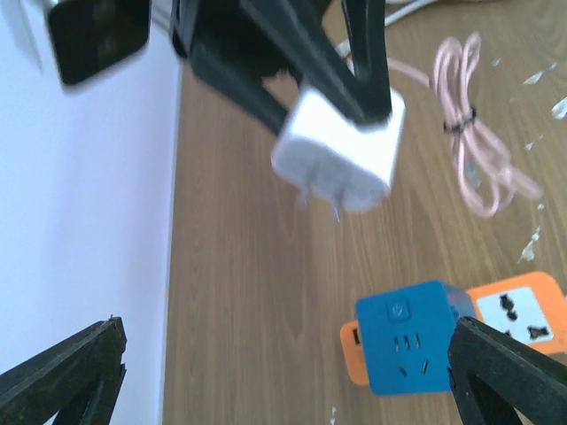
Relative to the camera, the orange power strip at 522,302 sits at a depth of twenty-two centimetres.
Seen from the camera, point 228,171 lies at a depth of fifty centimetres.
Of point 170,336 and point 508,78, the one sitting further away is point 170,336.
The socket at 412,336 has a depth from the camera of twenty centimetres.
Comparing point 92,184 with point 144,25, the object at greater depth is point 92,184.
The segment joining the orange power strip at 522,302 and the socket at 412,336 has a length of eight centimetres.
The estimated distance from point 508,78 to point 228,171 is thirty-four centimetres.
